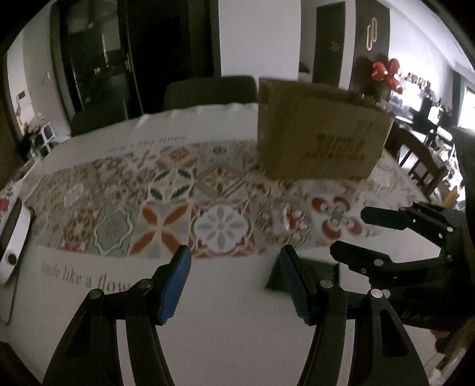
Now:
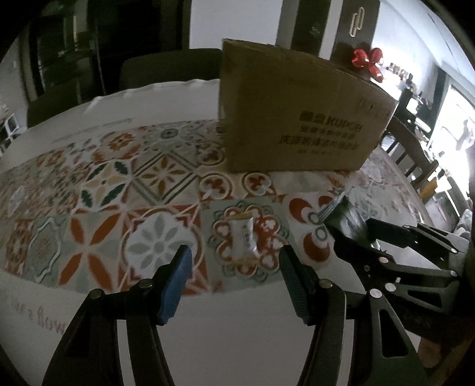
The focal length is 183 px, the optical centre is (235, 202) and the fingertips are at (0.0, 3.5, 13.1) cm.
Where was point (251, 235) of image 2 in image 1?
[285, 219]
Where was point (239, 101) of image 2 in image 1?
[275, 130]
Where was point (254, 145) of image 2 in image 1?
[285, 159]
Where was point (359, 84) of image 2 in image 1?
[359, 110]
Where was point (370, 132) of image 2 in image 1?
[372, 146]
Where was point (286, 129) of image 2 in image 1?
[307, 147]
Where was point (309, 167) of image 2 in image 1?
[327, 176]
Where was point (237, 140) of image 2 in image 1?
[273, 156]
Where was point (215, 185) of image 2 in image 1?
[258, 187]
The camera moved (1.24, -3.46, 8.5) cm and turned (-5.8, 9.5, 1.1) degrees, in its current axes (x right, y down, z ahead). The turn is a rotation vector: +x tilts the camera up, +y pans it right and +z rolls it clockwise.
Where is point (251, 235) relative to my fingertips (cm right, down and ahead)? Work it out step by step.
Same point in image 1: (285, 219)
Lens distortion: small
With the camera's turn undone = (285, 219) rotated by (5.8, -9.5, -1.1) degrees = (254, 200)
Shift in y = 200 - 235 = -35 px
Pixels from centre = 200 - 202 = -2 px
Depth = (focal length * move down - pixels from centre * move ahead) / shift = (183 * (-3.46) - (-2) * 8.5) / (-35) = (-633.18 - (-17)) / (-35) = -616.18 / (-35) = 17.6 cm
Right of the camera = (x - centre x) * depth / focal length = (251 - 235) * 17.6 / 183 = 1.5 cm
Down from the camera = (y - centre y) * depth / focal length = (235 - 202) * 17.6 / 183 = 3.2 cm
From the fingertips = (right, down, depth) - fingertips = (1.5, 3.2, 17.6) - (0.0, 3.5, 13.1) = (1.5, -0.3, 4.5) cm
Between the fingers? no
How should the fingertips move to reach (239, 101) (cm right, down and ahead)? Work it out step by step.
Same point in image 1: (275, 130)
Lens distortion: too large to triangulate
Depth by eye ≈ 15.0 cm
Right of the camera ≈ 0.3 cm
Down from the camera ≈ -9.3 cm
From the fingertips = (right, down, depth) - fingertips = (0.3, -9.3, 15.0) - (0.0, 3.5, 13.1) = (0.3, -12.8, 1.9) cm
Between the fingers? no
